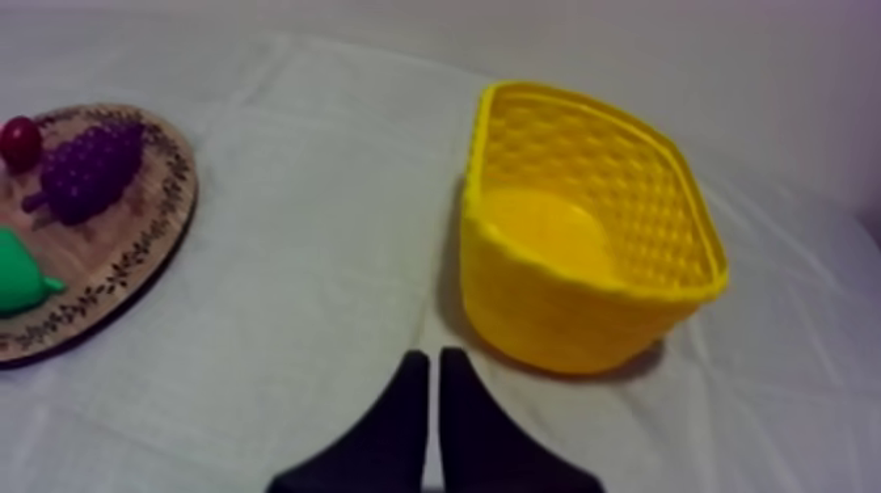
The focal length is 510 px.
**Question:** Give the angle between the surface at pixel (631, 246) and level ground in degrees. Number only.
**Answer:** 72

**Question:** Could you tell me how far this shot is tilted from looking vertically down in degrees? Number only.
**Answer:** 45

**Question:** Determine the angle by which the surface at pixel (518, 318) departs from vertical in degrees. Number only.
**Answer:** 9

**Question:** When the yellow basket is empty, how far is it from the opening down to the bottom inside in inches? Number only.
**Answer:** 4.1

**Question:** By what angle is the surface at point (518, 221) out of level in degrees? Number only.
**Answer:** 1

